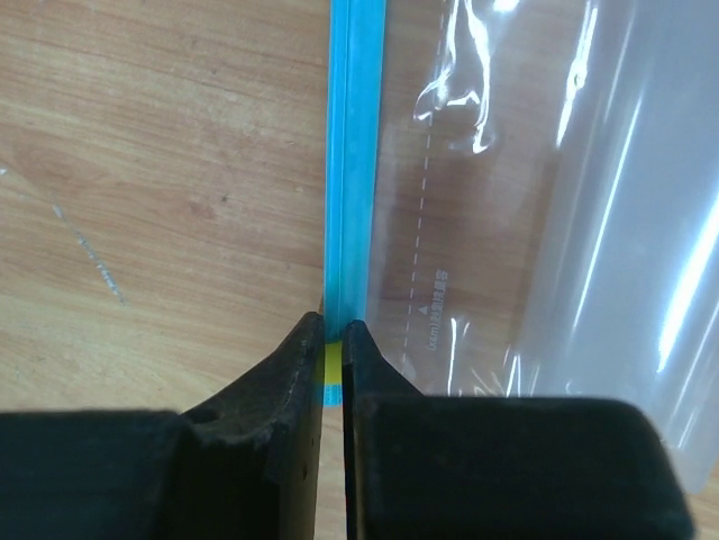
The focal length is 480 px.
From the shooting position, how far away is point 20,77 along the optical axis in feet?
0.436

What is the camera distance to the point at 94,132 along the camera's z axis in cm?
13.7

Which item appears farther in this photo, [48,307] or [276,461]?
[48,307]

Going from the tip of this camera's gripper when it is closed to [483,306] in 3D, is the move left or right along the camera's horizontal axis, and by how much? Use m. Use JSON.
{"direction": "right", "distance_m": 0.046}

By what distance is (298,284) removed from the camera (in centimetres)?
15.1

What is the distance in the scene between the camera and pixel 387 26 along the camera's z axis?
0.389ft

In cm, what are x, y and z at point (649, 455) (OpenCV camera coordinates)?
(1.9, 1.2, 3.2)

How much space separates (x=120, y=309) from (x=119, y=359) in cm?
2.1

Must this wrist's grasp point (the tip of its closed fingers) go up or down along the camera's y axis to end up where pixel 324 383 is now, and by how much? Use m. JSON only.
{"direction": "down", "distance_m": 0.019}

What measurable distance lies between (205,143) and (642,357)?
0.478 feet

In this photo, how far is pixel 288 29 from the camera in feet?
0.397

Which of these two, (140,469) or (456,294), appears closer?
(140,469)

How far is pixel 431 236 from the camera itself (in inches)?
5.52

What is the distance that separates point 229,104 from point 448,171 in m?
0.062

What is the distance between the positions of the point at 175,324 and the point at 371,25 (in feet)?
0.366

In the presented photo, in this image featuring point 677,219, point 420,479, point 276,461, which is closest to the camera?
point 420,479

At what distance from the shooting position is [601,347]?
0.149m

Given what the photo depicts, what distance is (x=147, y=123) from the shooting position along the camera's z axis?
135 millimetres

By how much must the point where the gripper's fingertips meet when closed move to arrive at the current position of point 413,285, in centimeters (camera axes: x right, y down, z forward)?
(2.4, -1.3, -0.2)

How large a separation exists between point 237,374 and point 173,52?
0.104 meters

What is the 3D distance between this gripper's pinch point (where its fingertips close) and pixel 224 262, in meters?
0.040

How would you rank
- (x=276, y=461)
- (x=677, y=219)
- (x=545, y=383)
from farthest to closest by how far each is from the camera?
1. (x=545, y=383)
2. (x=677, y=219)
3. (x=276, y=461)

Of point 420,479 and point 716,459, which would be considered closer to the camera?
point 420,479

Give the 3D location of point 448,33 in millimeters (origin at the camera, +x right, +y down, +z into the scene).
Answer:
(22, -58, 118)

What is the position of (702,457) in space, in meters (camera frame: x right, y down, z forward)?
(0.116, 0.063, 0.162)

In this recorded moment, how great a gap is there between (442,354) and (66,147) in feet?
0.429

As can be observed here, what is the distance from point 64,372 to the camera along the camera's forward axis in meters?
0.177
